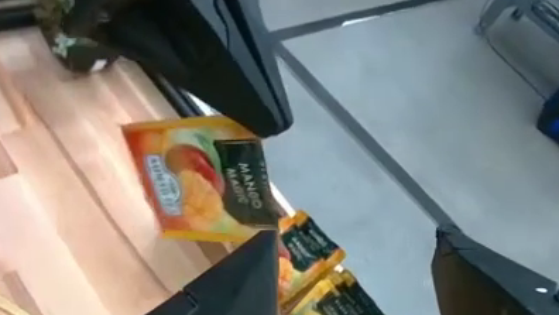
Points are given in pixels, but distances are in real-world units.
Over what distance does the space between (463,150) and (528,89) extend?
878 mm

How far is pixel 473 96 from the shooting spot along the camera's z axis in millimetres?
2377

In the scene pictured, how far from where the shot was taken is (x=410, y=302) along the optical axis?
1477mm

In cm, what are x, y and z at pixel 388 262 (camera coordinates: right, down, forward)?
(38.2, 36.3, 156.1)

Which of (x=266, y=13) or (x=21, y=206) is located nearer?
(x=21, y=206)

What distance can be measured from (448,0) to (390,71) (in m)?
1.071

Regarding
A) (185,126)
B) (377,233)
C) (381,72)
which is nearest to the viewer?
(185,126)

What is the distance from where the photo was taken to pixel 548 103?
2.358 metres

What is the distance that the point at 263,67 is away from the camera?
0.173 metres

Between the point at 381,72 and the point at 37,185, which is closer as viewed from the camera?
the point at 37,185

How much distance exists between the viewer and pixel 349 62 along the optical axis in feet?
7.339

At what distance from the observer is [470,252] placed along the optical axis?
0.286ft

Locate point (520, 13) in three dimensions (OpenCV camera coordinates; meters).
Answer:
(1.552, -0.930, 2.854)

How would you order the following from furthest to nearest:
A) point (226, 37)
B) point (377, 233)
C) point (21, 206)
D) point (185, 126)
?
point (377, 233)
point (21, 206)
point (185, 126)
point (226, 37)

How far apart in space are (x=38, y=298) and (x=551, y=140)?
2.560m

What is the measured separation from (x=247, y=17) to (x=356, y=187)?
1610 millimetres

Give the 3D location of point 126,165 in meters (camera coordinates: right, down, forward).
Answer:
(-0.167, 0.010, 0.522)

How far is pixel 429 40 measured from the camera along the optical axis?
260.4 centimetres

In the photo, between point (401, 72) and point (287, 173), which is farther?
point (401, 72)

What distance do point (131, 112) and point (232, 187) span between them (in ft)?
1.384

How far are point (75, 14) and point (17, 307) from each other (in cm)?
33.9

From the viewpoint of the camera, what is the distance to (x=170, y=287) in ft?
1.478

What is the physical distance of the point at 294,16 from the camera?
2.326m
